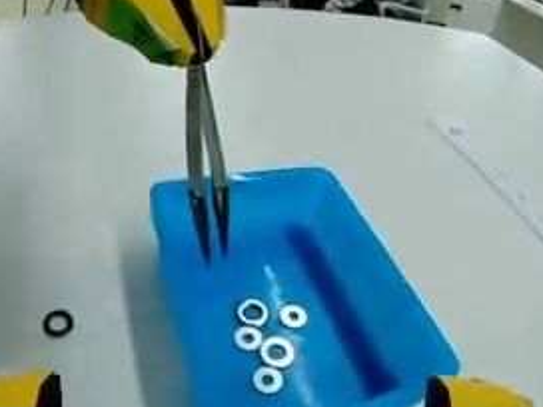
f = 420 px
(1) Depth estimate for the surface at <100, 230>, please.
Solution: 28.2 cm
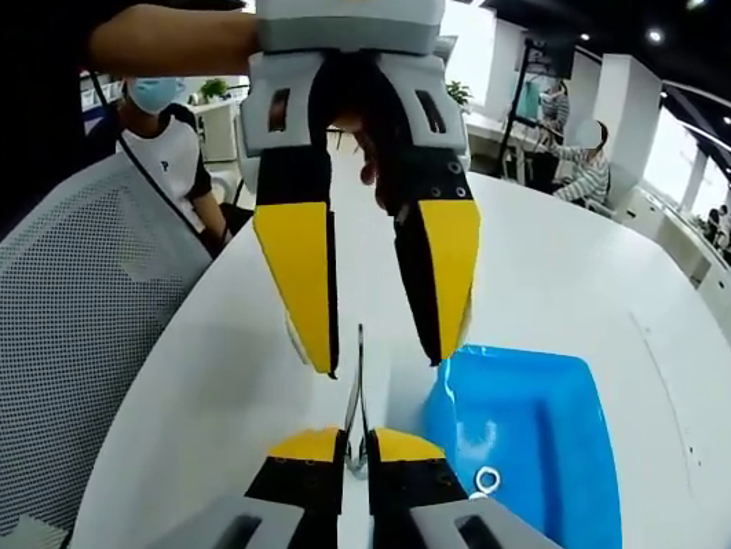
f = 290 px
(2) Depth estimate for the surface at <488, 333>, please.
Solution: 25.0 cm
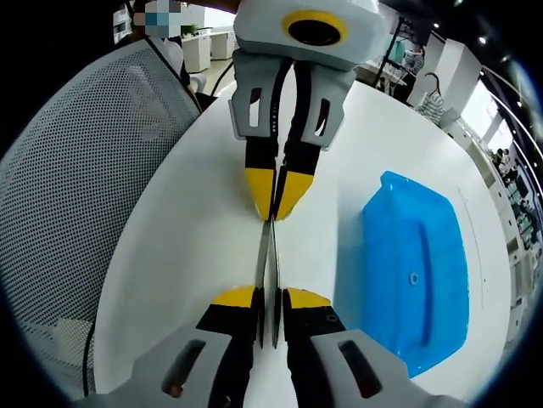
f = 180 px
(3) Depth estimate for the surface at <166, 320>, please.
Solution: 9.8 cm
